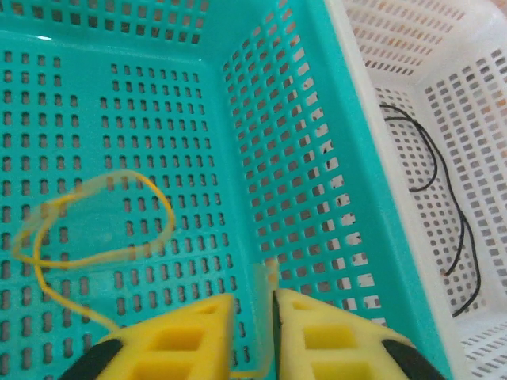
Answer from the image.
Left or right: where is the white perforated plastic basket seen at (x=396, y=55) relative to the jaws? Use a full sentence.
Horizontally, the white perforated plastic basket seen at (x=396, y=55) is offset from the gripper to the right.
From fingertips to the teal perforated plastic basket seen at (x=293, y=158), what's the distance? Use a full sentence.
The separation between the fingertips and the teal perforated plastic basket seen at (x=293, y=158) measures 11.8 cm.
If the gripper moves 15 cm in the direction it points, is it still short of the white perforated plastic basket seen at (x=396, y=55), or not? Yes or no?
yes
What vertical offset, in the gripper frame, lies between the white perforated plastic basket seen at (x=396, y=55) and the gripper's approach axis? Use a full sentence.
Viewed through the wrist-mounted camera, the white perforated plastic basket seen at (x=396, y=55) is displaced vertically from the gripper's boresight by 5.7 cm up.
